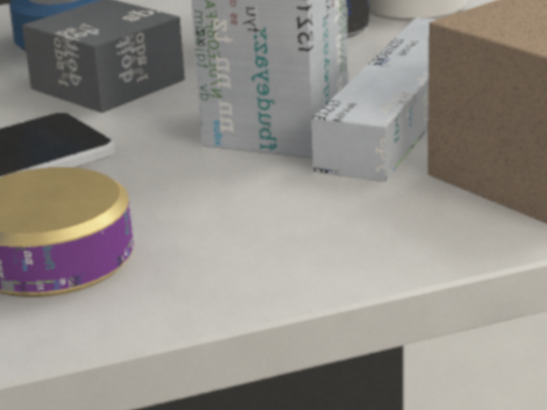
Query: depth from camera for the can at (45, 231)
Give it in cm. Tell me briefly.
Result: That's 62.9 cm.
Query: Okay, the spot at (22, 231) versus the box at (105, 53): which one's closer to the camera? Tell me briefly.
Result: That's the spot at (22, 231).
Query: Distance of the spot at (538, 289) from the lens? Give it in cm. Tell me briefly.
Result: Around 65.6 cm.
Query: Where along the depth axis is the spot at (413, 52), counting from the camera? Give it in cm. Tell me briefly.
Result: Somewhere near 83.6 cm.
Query: is the spot at (277, 37) further away than 200 cm from cam
True or false?
Result: False
Query: Which has the larger distance to the camera, the spot at (373, 171) or the spot at (365, 22)? Tell me briefly.
Result: The more distant is the spot at (365, 22).
Query: What is the distance between the camera and the spot at (329, 293)? Give it in cm. Tell me briefly.
Result: The depth is 63.3 cm.
